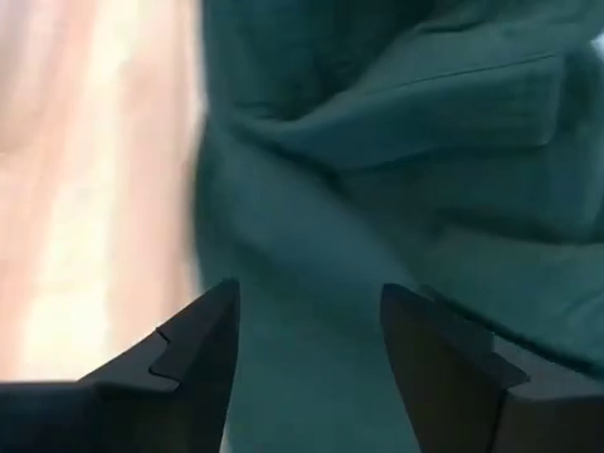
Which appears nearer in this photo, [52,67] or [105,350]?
[105,350]

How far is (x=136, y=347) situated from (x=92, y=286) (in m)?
0.16

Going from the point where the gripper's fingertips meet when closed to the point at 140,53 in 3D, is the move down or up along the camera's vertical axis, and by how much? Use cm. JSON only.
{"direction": "up", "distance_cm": 13.3}

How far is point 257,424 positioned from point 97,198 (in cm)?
14.8

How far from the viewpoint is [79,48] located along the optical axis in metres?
0.26

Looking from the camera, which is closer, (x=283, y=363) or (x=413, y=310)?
(x=413, y=310)

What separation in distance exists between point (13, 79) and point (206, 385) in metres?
0.26

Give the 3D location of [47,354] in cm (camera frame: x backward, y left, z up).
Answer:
(-19.0, 12.5, -6.3)

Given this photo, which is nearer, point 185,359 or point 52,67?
point 185,359

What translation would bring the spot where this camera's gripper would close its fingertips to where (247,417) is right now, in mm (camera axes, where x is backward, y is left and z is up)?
(-76, 29, -69)

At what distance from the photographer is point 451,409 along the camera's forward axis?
7.5 cm

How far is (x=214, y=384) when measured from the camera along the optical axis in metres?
0.08

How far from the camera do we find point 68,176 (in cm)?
22.4

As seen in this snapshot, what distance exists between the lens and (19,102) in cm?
23.6

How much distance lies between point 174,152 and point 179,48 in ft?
0.26

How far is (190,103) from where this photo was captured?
0.25m

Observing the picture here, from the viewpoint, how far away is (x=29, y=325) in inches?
7.61

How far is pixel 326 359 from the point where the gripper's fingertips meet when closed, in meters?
0.10

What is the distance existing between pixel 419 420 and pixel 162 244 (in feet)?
0.56

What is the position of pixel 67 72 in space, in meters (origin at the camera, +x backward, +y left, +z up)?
(-0.248, 0.149, 0.098)

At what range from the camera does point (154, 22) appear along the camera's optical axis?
272 millimetres

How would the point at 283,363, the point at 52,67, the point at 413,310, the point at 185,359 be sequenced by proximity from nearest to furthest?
the point at 185,359 < the point at 413,310 < the point at 283,363 < the point at 52,67

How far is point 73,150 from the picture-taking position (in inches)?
9.06

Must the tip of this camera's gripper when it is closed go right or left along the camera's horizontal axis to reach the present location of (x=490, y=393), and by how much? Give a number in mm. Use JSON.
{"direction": "right", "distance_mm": 26}

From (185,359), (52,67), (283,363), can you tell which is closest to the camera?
(185,359)

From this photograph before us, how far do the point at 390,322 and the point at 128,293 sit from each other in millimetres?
155

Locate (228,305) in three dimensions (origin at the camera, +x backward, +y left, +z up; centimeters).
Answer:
(-8.7, 1.6, -1.7)
